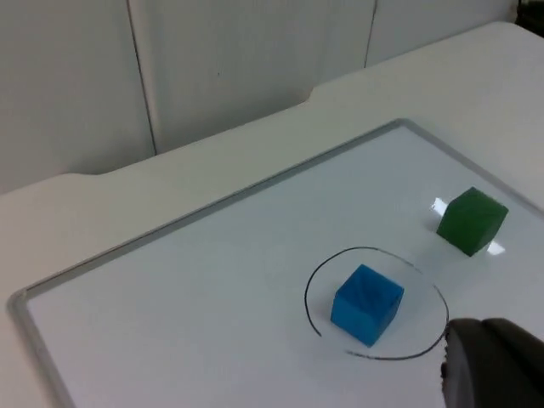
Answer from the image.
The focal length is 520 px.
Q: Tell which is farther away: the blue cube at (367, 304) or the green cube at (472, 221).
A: the green cube
